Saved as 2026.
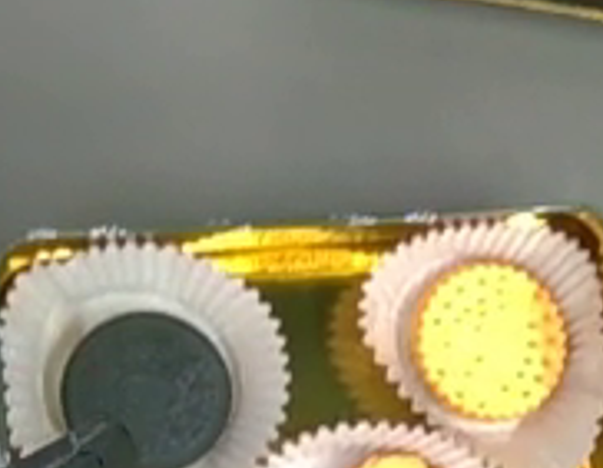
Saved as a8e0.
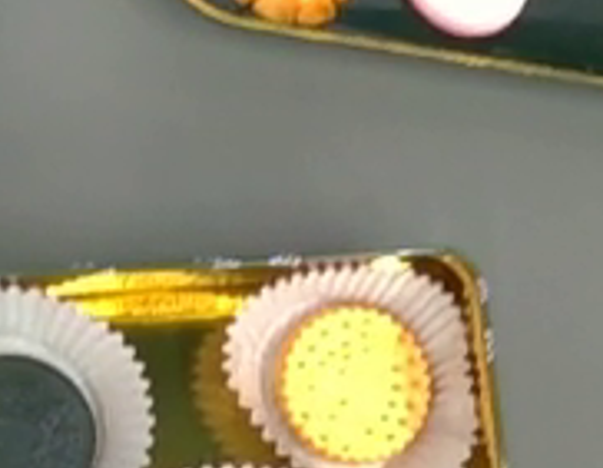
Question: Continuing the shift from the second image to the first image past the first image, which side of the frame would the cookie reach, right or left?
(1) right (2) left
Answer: 1

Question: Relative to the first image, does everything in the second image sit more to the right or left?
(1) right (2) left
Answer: 2

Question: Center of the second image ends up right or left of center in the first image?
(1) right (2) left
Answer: 1

